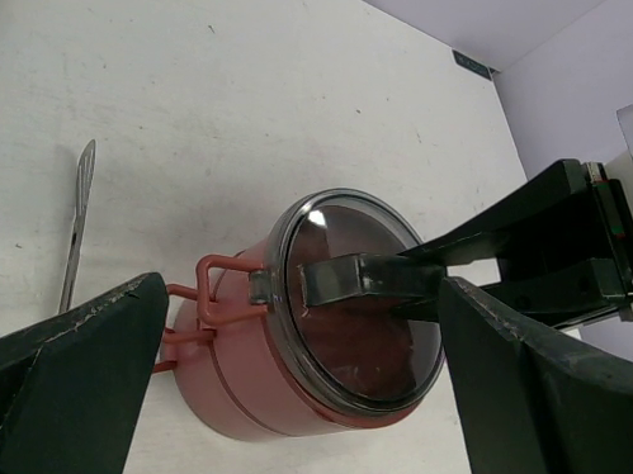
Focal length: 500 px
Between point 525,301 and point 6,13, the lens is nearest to point 525,301.
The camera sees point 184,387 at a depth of 36.3 centimeters.
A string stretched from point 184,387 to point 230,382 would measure 6.8 centimeters.
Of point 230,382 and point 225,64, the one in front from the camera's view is point 230,382.
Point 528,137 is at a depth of 90.8 centimeters.
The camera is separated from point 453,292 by 13.3 centimeters.
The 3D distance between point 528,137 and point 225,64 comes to 62.0 centimeters.
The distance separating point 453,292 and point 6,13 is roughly 43.5 centimeters.
